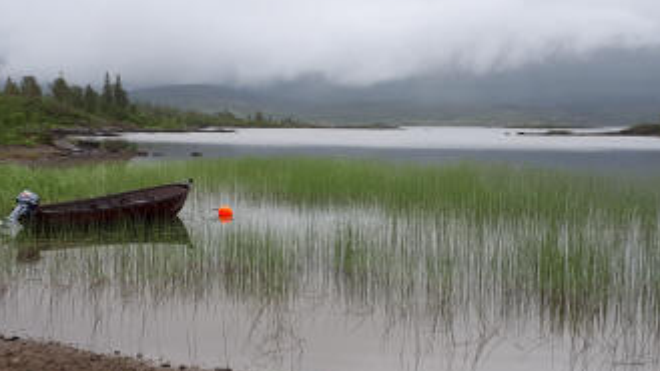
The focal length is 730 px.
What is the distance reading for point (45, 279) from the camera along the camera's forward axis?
12587 mm

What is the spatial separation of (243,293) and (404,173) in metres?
17.9

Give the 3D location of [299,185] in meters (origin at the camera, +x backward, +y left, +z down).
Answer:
(-26.54, 1.10, 0.00)

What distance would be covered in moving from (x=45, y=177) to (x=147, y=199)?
8941 mm

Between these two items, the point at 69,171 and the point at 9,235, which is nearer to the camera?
the point at 9,235

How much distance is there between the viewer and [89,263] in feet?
44.4

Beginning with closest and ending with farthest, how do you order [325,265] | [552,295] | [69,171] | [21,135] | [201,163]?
[552,295] → [325,265] → [69,171] → [201,163] → [21,135]

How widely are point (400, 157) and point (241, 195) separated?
2291cm

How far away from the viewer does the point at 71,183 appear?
25443mm

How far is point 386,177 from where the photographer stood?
27427 mm

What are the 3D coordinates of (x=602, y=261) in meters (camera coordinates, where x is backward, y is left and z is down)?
(-11.86, -4.41, 1.23)

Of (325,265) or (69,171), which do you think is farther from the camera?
(69,171)

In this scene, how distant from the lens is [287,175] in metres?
29.0

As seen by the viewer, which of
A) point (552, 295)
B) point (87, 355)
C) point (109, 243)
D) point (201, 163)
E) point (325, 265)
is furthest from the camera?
point (201, 163)

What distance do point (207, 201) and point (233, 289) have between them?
1330 centimetres

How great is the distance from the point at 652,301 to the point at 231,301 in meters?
6.22

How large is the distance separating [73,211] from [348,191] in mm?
9897

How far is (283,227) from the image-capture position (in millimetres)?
18361

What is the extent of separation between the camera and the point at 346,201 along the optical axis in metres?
23.6

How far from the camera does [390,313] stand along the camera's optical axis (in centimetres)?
1059

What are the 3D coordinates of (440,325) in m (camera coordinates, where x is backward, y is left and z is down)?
(-10.01, -1.50, 1.92)

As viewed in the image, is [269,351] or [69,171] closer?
[269,351]

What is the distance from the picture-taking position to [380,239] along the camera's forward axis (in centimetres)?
1560
